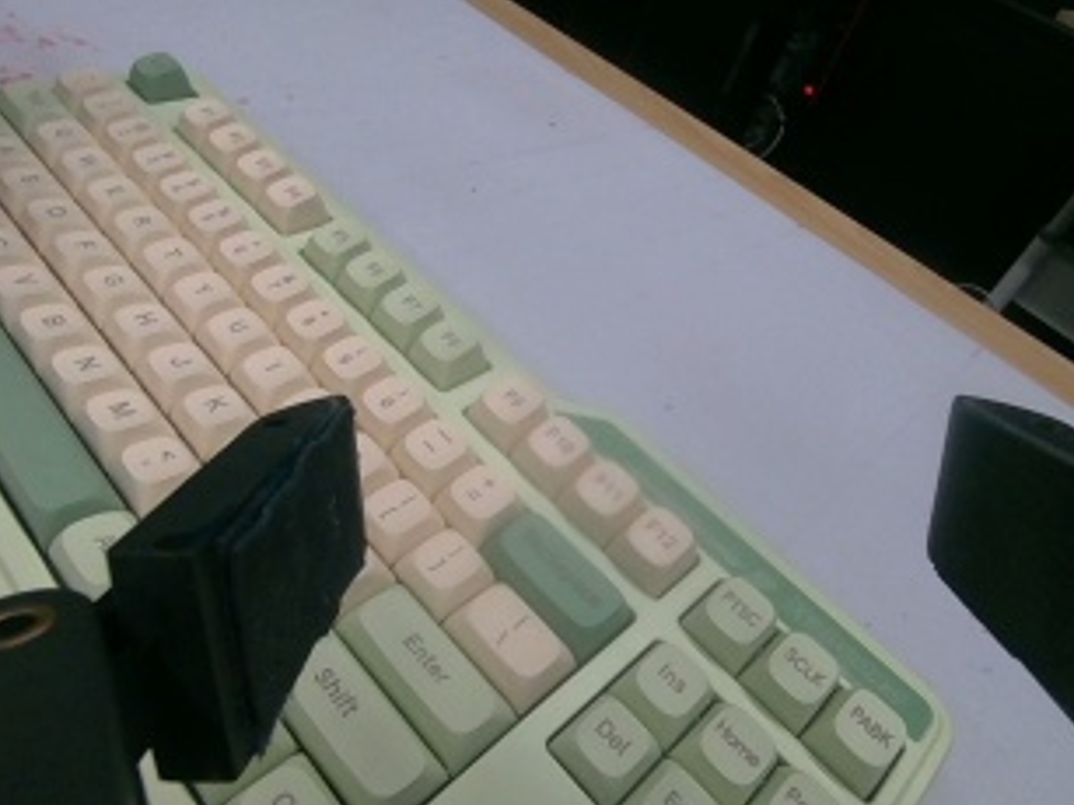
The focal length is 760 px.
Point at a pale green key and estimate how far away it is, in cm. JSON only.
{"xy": [414, 659], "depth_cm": 16.1}
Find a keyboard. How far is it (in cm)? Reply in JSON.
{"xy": [585, 673], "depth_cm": 17.4}
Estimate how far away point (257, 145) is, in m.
0.27
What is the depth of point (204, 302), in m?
0.22
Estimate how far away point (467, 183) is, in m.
0.37
